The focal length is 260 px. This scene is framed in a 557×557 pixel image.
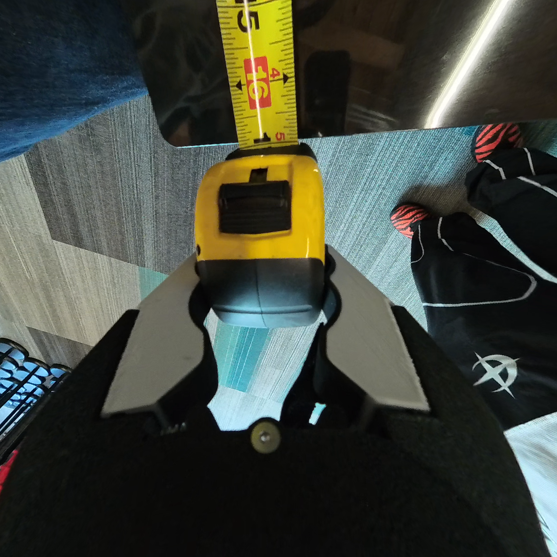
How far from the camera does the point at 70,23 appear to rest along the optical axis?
170 millimetres

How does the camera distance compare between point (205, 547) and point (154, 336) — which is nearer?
point (205, 547)

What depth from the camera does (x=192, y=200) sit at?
1.014 metres

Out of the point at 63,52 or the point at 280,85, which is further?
the point at 63,52

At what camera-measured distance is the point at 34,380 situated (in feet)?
7.225

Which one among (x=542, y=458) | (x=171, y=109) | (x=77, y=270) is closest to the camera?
(x=171, y=109)

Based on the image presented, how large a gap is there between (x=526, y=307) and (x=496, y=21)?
414 mm

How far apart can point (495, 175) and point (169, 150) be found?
1.009 meters

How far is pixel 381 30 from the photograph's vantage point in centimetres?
11.2

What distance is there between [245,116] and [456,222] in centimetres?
82.6

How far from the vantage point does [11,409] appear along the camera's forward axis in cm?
228.1

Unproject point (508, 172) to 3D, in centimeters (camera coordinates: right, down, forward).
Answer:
(57.6, -26.9, 66.2)

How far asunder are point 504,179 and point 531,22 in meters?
0.730

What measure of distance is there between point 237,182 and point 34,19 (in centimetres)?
19.3

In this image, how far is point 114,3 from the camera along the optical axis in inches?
7.85

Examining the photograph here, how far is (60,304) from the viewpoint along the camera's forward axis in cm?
155.6

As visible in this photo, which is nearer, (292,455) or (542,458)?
(292,455)

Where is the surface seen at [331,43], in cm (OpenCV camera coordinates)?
(2.4, -10.8, 11.6)

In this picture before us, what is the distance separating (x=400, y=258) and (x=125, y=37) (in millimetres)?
1046

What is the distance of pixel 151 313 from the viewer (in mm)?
86

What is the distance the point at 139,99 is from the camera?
2.702ft

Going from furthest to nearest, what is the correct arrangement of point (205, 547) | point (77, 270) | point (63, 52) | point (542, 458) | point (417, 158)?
point (77, 270), point (417, 158), point (542, 458), point (63, 52), point (205, 547)

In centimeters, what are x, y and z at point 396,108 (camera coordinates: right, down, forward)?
(5.8, -8.4, 12.8)
